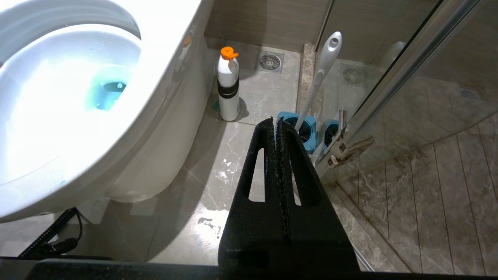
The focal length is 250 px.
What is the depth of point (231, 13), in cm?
89.0
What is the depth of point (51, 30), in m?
0.52
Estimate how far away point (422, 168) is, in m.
0.76
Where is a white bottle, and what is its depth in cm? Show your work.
Position in the image: (227, 62)
Edges: (217, 83), (238, 83)
Apparent span = 238 - 217 = 21 px
True span ~ 5.6 cm
Distance from the camera = focal length * true span / apparent span = 250 * 5.6 / 21 = 66.7 cm
